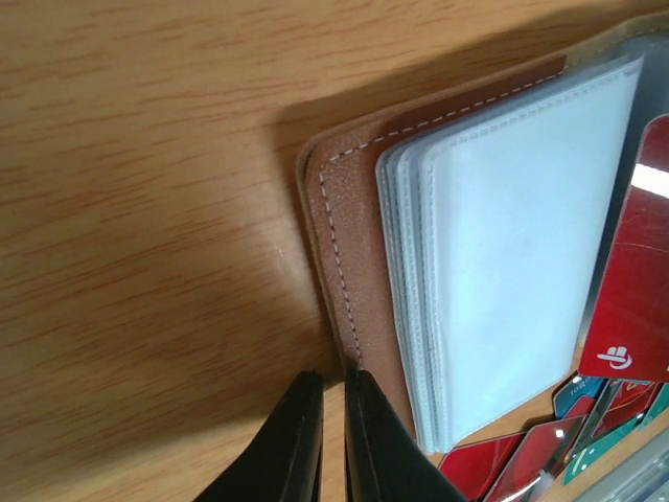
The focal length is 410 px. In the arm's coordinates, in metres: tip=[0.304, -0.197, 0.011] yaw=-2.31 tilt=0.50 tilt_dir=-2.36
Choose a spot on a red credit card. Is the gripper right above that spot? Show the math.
Red credit card: at (628, 337)
Where the gripper would land: (327, 383)
Gap right in the image: about 0.095 m
Gap up in the image: about -0.009 m, ignoring height (the point only appears above the landing spot because of the viewpoint)
Image right, in the arm's axes = (cos(yaw), sin(yaw)) = (cos(-2.31), sin(-2.31)) = (-0.674, -0.739)
Image up, in the arm's axes = (-sin(yaw), cos(yaw)) = (0.739, -0.674)
Move = gap right * image right + gap up * image up = 0.095 * (-0.674, -0.739) + (-0.009) * (0.739, -0.674) = (-0.071, -0.064) m
New position = tip + move = (0.304, -0.197) + (-0.071, -0.064) = (0.233, -0.261) m
Distance to move = sqrt((-0.071)^2 + (-0.064)^2) = 0.096 m
Lined up (within 0.02 m)? 0.096 >= 0.02, so no
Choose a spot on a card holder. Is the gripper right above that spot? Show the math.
Card holder: at (338, 161)
Where the gripper would land: (327, 383)
Gap right in the image: about -0.002 m
Gap up in the image: about 0.055 m
Image right, in the arm's axes = (cos(yaw), sin(yaw)) = (cos(-2.31), sin(-2.31)) = (-0.674, -0.739)
Image up, in the arm's axes = (-sin(yaw), cos(yaw)) = (0.739, -0.674)
Move = gap right * image right + gap up * image up = -0.002 * (-0.674, -0.739) + 0.055 * (0.739, -0.674) = (0.042, -0.036) m
New position = tip + move = (0.304, -0.197) + (0.042, -0.036) = (0.346, -0.233) m
Distance to move = sqrt(0.042^2 + (-0.036)^2) = 0.055 m
Lined up (within 0.02 m)? 0.055 >= 0.02, so no
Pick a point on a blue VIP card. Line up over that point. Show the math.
Blue VIP card: at (579, 386)
Where the gripper would land: (327, 383)
Gap right in the image: about 0.120 m
Gap up in the image: about -0.059 m
Image right, in the arm's axes = (cos(yaw), sin(yaw)) = (cos(-2.31), sin(-2.31)) = (-0.674, -0.739)
Image up, in the arm's axes = (-sin(yaw), cos(yaw)) = (0.739, -0.674)
Move = gap right * image right + gap up * image up = 0.120 * (-0.674, -0.739) + (-0.059) * (0.739, -0.674) = (-0.124, -0.049) m
New position = tip + move = (0.304, -0.197) + (-0.124, -0.049) = (0.180, -0.246) m
Distance to move = sqrt((-0.124)^2 + (-0.049)^2) = 0.133 m
Lined up before the move (within 0.02 m)? 0.133 >= 0.02, so no
